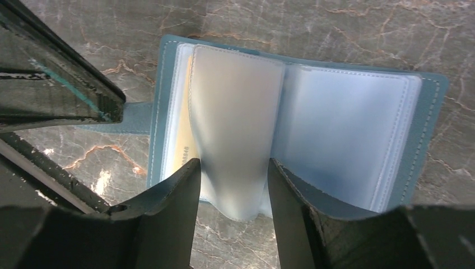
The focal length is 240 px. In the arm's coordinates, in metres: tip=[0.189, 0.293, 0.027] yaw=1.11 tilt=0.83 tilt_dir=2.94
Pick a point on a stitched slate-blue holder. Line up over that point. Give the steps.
Stitched slate-blue holder: at (144, 123)
Going straight down, the gripper lands at: (234, 163)
Error right in the image ≈ -0.075 m
Error up in the image ≈ 0.023 m
Image right, in the arm's axes = (cos(yaw), sin(yaw)) = (cos(1.11), sin(1.11)) = (0.445, 0.896)
Image up, in the arm's axes = (-sin(yaw), cos(yaw)) = (-0.896, 0.445)
Move = error right × image right + error up × image up = -0.075 × (0.445, 0.896) + 0.023 × (-0.896, 0.445) = (-0.054, -0.057) m
Goal = tip + move = (0.189, 0.293) + (-0.054, -0.057) = (0.135, 0.236) m
Length of the move = √((-0.054)² + (-0.057)²) = 0.079 m
Lined up already (within 0.02 m)? 0.079 ≥ 0.02, so no
